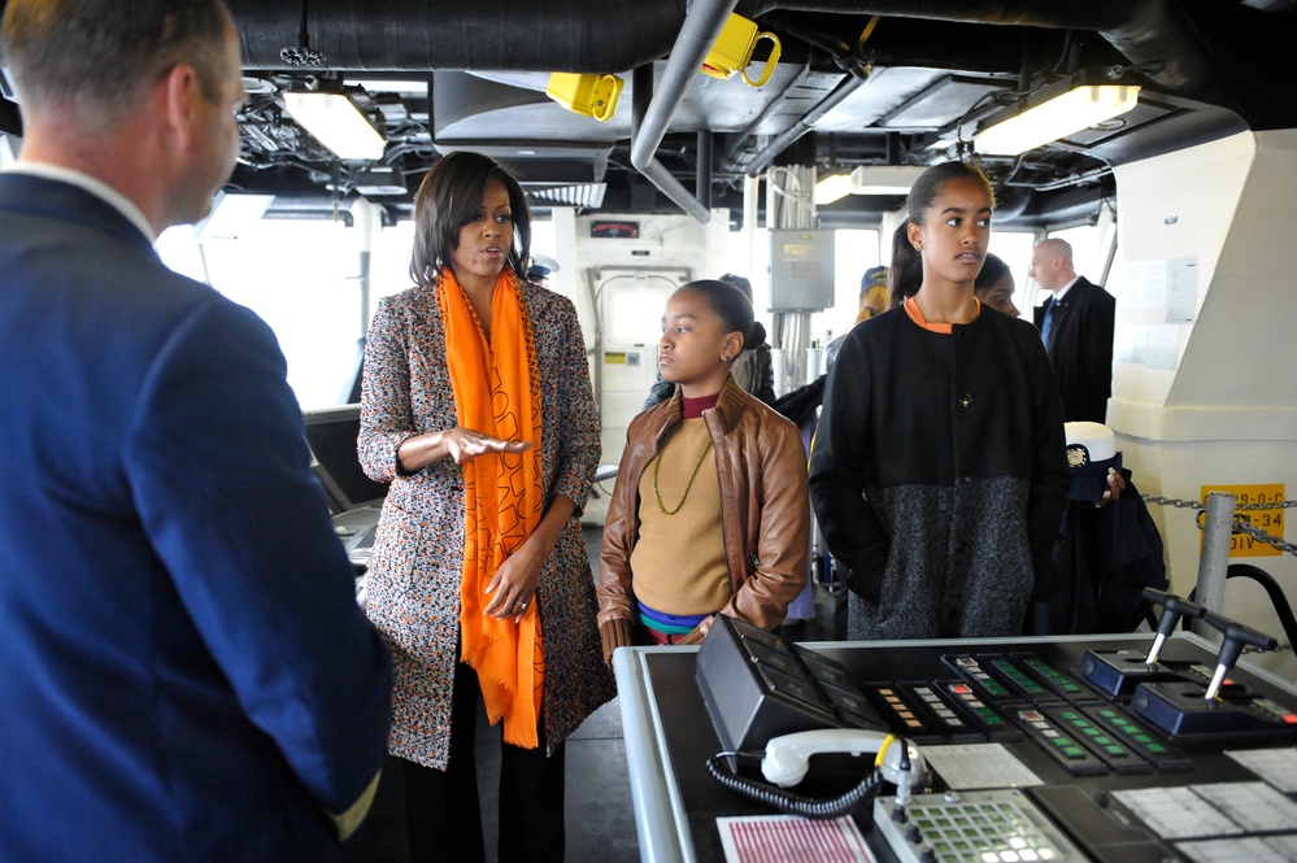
the black trousers at (461, 803) width across ... 1.1 ft
the black trousers at (461, 803) z-depth ... 5.9 ft
viewer distance to the gold chain necklace at (686, 488) ... 6.2 ft
3D distance between the black trousers at (461, 803) and the gold chain necklace at (686, 488) ... 2.3 ft
